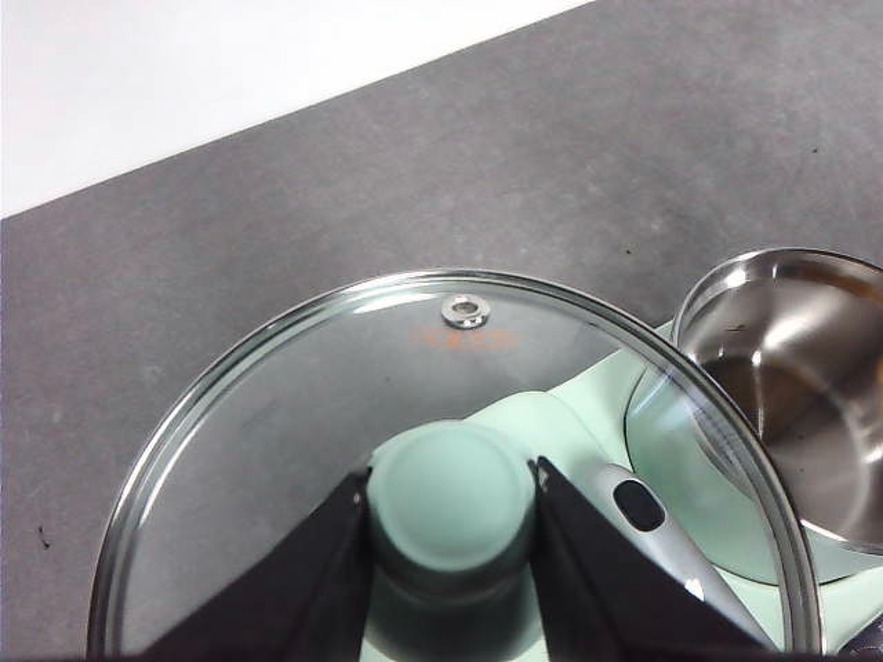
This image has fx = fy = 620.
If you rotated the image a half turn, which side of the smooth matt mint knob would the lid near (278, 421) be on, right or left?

right

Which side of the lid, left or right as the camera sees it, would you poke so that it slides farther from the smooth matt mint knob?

right

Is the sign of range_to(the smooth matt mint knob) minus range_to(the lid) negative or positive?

negative

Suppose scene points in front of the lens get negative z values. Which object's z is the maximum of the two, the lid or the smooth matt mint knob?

the smooth matt mint knob

